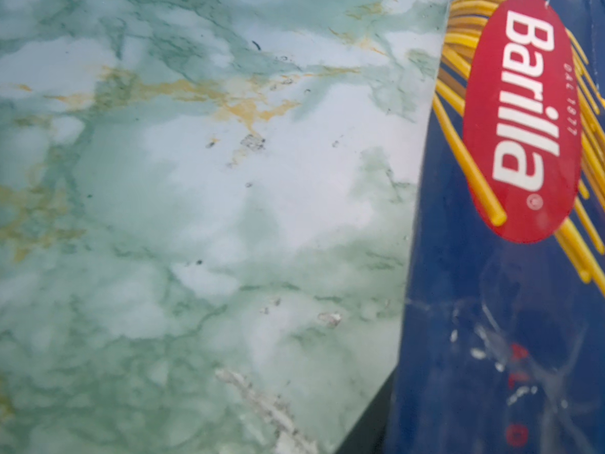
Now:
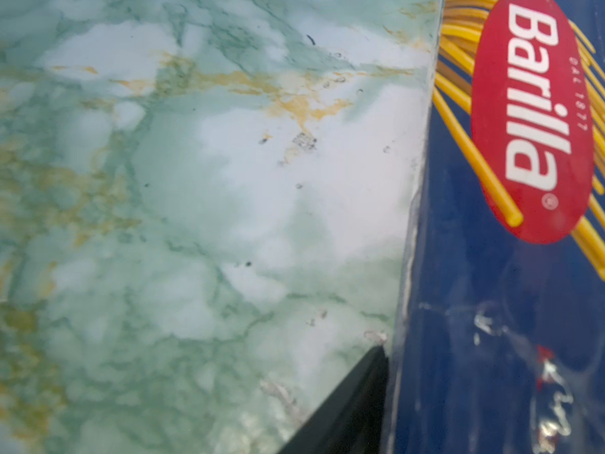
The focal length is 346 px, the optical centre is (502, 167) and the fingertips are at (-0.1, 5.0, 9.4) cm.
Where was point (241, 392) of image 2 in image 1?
[196, 382]
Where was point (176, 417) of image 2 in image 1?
[129, 413]
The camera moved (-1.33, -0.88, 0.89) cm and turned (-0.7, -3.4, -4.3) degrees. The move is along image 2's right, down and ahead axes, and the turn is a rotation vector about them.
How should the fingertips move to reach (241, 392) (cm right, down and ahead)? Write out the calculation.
Match in image 1: (196, 382)
Lens distortion: small
Corrected for the turn = (196, 382) rotated by (0.7, 3.4, 4.3) degrees = (219, 344)
Disparity in y = 344 - 392 = -48 px
Pixels from centre = 344 - 167 = 177 px
Depth = (focal length * move down - pixels from centre * move ahead) / disparity = (346 * (-0.88) - 177 * 0.89) / (-48) = (-304.48 - 157.53) / (-48) = -462.01 / (-48) = 9.6 cm
Right of the camera ~ -7.4 cm
Down from the camera ~ 5.9 cm
From the fingertips = (right, down, depth) - fingertips = (-7.4, 5.9, 9.6) - (-0.1, 5.0, 9.4) = (-7.3, 0.9, 0.2) cm
Would closing now pinch that exact spot? no
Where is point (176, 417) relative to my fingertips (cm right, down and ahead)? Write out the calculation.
Match in image 1: (129, 413)
Lens distortion: small
Corrected for the turn = (129, 413) rotated by (0.7, 3.4, 4.3) degrees = (158, 366)
Disparity in y = 366 - 417 = -51 px
Pixels from centre = 366 - 167 = 199 px
Depth = (focal length * move down - pixels from centre * move ahead) / disparity = (346 * (-0.88) - 199 * 0.89) / (-51) = (-304.48 - 177.11) / (-51) = -481.59 / (-51) = 9.4 cm
Right of the camera ~ -9.0 cm
Down from the camera ~ 6.4 cm
From the fingertips = (right, down, depth) - fingertips = (-9.0, 6.4, 9.4) - (-0.1, 5.0, 9.4) = (-8.9, 1.4, 0.0) cm
Would closing now pinch that exact spot? no
